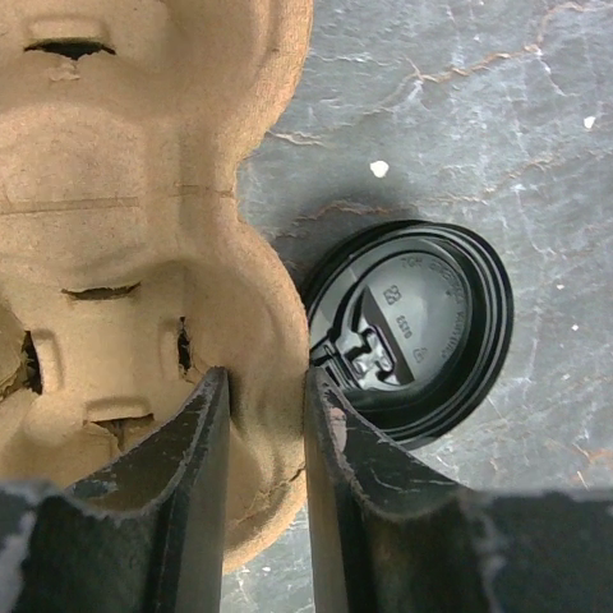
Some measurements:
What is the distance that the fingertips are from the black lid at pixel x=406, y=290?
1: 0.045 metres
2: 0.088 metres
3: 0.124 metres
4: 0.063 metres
2
